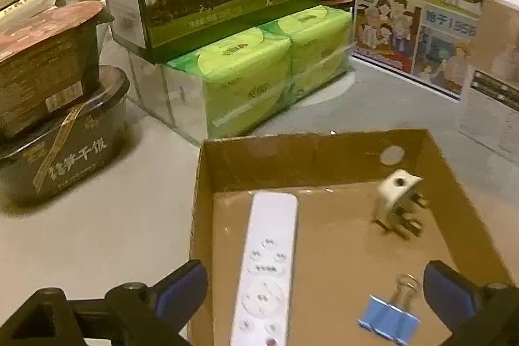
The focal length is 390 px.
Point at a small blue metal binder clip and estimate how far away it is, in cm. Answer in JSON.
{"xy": [391, 317], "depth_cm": 26.5}
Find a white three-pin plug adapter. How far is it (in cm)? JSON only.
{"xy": [397, 201], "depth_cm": 31.9}
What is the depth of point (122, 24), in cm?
38.1
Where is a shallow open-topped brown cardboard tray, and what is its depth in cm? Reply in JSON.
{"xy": [311, 154], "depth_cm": 35.7}
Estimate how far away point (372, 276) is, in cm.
30.8
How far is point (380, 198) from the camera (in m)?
0.330
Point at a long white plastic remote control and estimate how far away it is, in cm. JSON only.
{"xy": [266, 273], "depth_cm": 28.7}
